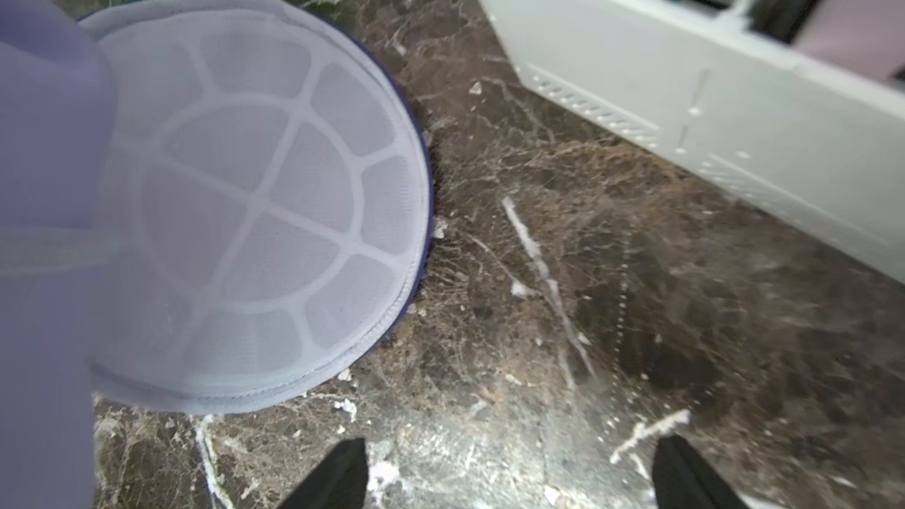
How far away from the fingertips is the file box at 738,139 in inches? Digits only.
4.4
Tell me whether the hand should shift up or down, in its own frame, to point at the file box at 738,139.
up
